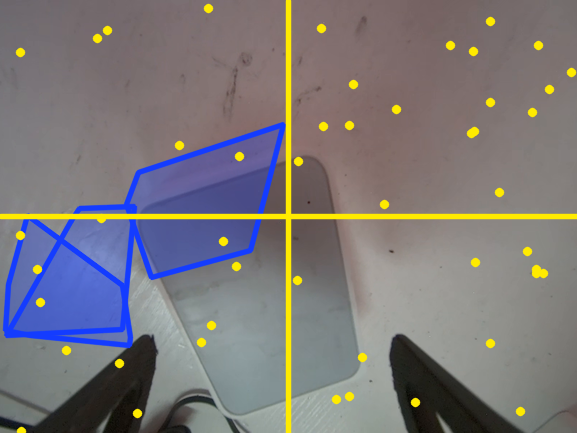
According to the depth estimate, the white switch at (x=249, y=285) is 90 mm from the camera.
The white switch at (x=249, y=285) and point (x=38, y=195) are 86 mm apart.
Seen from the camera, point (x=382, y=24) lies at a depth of 91 mm.
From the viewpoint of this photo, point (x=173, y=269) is 82 mm away.
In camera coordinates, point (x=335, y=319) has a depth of 103 mm.
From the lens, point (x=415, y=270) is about 131 mm away.
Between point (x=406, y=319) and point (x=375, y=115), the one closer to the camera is point (x=375, y=115).
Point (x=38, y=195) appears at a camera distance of 85 mm.
